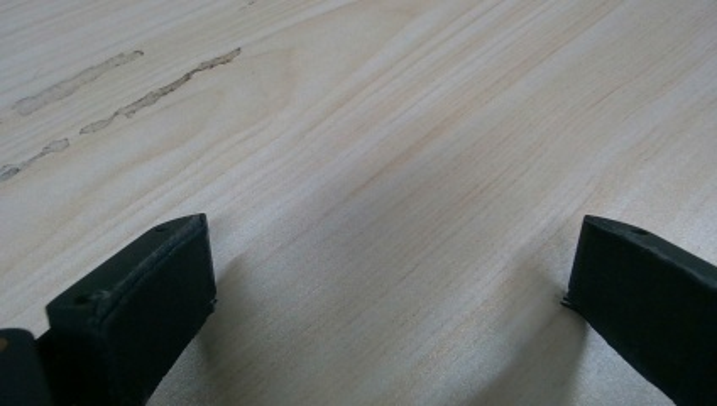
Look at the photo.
Question: Depth to the spot at pixel 376,29, please.
Answer: 15.2 centimeters

Question: Depth to the spot at pixel 337,252, please.
Answer: 11.1 centimeters

Question: Depth to the spot at pixel 555,176, please.
Answer: 12.2 centimeters

Question: Depth to the spot at pixel 653,379, please.
Answer: 6.7 centimeters

Question: Depth to the spot at pixel 602,298, please.
Answer: 7.7 centimeters

Question: Depth to the spot at pixel 673,109, please.
Answer: 13.4 centimeters

